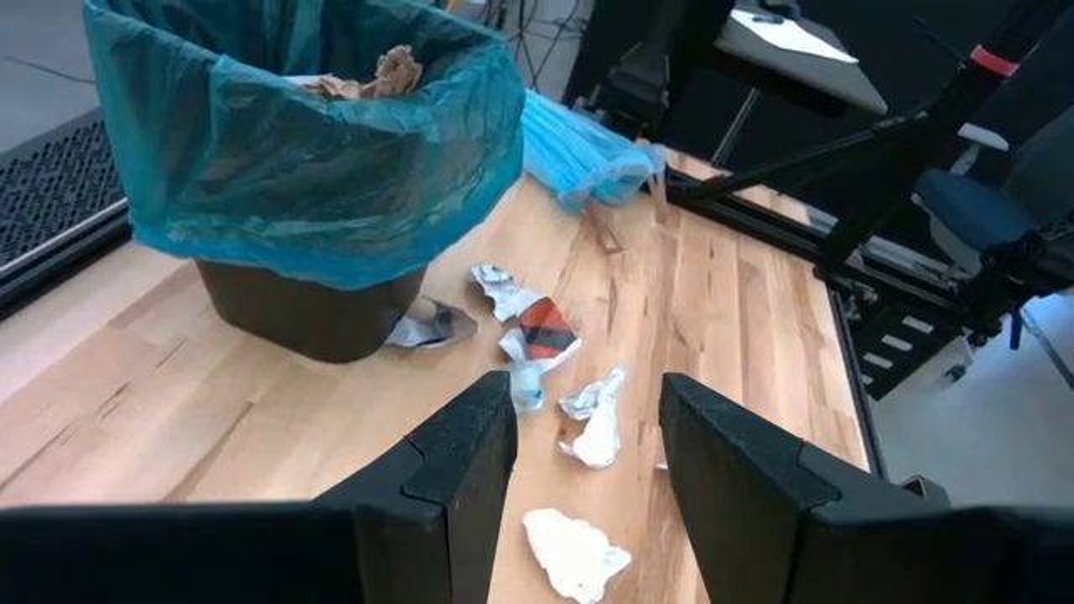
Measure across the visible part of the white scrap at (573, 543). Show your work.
Physical span ≈ 4.5 cm
Edges: (549, 575), (588, 524)
Apparent span = sqrt((588 - 549)^2 + (575 - 524)^2) = 64 px
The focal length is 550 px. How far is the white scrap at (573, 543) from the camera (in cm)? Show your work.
Depth = focal length * physical span / apparent span = 550 * 4.5 / 64 = 38.7 cm
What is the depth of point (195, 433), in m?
0.372
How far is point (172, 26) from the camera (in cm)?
33.0
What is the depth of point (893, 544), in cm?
4.7
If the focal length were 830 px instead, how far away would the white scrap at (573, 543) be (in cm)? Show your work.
Depth = focal length * physical span / apparent span = 830 * 4.5 / 64 = 58.4 cm
